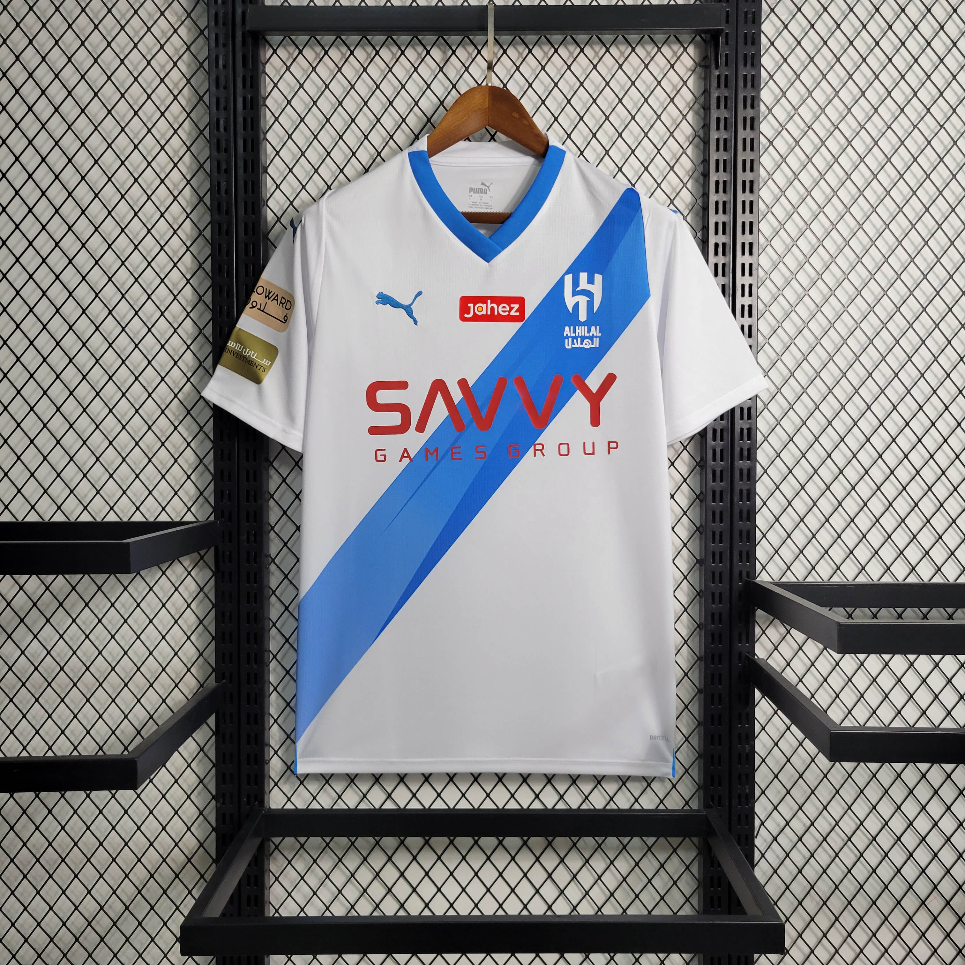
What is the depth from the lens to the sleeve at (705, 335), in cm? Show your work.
Edges: (649, 200), (676, 441)
Physical size across the view ≈ 28.9 cm
Size in pixels = √((676 - 649)² + (441 - 200)²) = 243 px
Focal length ≈ 970 px
Depth = focal length · physical size / size in pixels = 970 · 28.9 / 243 = 115.4 cm
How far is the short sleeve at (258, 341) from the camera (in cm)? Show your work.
Edges: (322, 199), (298, 451)
Physical size across the view ≈ 30.2 cm
Size in pixels = √((322 - 298)² + (451 - 199)²) = 253 px
Depth = focal length · physical size / size in pixels = 970 · 30.2 / 253 = 115.8 cm
